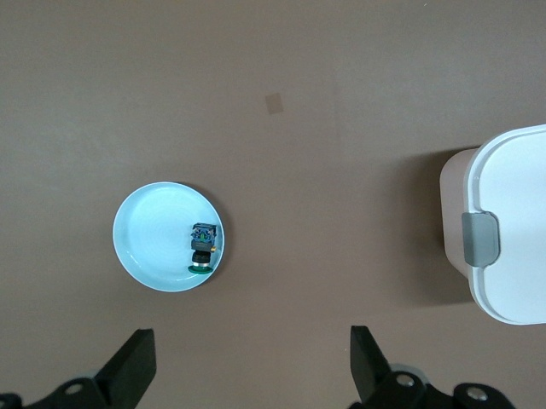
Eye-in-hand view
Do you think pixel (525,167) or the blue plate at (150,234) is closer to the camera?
pixel (525,167)
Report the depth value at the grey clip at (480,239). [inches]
14.9
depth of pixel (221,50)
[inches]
19.9
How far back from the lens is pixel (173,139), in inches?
20.8
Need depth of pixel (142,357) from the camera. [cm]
13.7
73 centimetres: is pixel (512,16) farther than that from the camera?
No.
